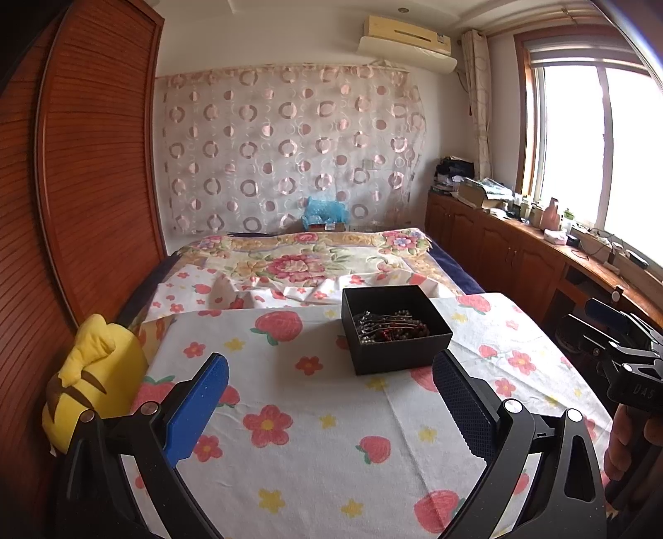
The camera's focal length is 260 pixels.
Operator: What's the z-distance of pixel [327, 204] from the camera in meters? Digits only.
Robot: 2.11
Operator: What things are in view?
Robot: A bed with patterned covers, a black box of small items, a yellow plush item, wooden cabinets, a window, a curtain, an air conditioner and gripper jaws.
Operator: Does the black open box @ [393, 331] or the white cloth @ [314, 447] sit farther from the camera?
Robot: black open box
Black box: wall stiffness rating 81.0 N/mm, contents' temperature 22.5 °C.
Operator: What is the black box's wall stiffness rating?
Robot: The black box's wall stiffness rating is 81.0 N/mm.
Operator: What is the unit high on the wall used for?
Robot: Heating or cooling the room's air
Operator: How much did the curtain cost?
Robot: Can't tell from the photo
